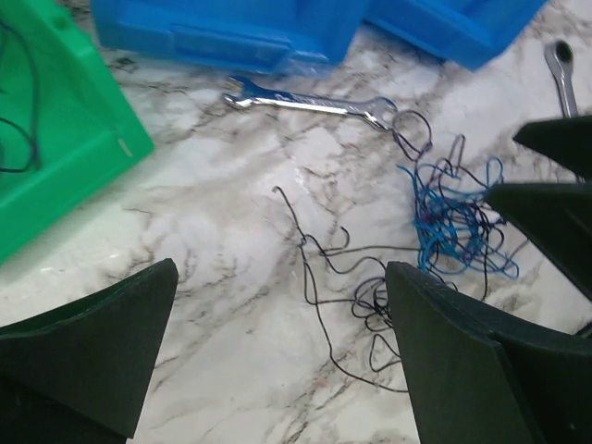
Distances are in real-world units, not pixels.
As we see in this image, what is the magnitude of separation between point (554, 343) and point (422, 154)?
28.4 centimetres

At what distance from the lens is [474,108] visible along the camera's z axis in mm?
356

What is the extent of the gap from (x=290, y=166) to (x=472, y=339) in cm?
21.8

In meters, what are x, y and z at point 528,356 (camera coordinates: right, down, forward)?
(0.039, 0.022, 0.060)

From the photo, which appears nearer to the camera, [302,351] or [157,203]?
[157,203]

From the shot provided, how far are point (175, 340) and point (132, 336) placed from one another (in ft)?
0.457

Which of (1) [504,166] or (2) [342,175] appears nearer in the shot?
(2) [342,175]

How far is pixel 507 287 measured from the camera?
342 mm

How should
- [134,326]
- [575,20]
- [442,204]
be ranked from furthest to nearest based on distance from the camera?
[575,20] → [442,204] → [134,326]

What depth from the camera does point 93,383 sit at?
0.285ft

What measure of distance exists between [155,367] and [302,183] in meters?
0.164

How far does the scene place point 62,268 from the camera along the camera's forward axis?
0.720ft

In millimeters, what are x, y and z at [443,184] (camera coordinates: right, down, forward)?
(133, -38, 330)

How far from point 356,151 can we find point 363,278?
0.346 feet

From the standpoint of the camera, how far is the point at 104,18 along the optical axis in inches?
7.57

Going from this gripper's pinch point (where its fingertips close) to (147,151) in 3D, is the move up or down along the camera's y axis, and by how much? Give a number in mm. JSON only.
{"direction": "up", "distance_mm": 64}

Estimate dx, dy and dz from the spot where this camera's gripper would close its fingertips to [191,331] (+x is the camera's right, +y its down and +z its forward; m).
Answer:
(-0.065, 0.051, 0.091)

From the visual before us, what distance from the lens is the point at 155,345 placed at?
4.95 inches

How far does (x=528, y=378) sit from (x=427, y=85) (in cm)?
33.1

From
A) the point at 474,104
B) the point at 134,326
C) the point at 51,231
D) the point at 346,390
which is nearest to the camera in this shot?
the point at 134,326

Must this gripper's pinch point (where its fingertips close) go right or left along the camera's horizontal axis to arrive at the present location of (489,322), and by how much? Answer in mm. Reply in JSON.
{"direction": "right", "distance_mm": 51}

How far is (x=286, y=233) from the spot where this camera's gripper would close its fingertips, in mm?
124

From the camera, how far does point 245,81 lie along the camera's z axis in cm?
27.1

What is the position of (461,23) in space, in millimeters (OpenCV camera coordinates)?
(130, -162, 287)

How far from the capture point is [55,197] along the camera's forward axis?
19.0cm

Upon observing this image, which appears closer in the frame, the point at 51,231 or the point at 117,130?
the point at 117,130

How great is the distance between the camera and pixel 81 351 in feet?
0.269
